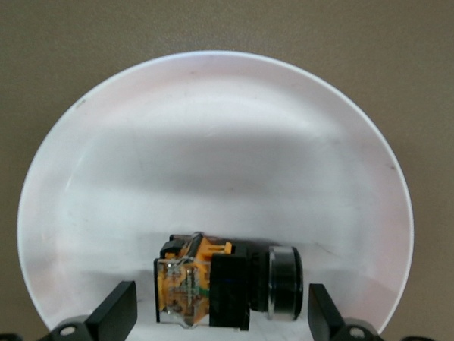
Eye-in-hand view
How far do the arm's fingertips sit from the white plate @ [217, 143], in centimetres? 8.2
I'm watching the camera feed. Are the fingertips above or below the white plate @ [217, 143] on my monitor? below
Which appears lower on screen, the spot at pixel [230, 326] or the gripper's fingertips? the spot at pixel [230, 326]
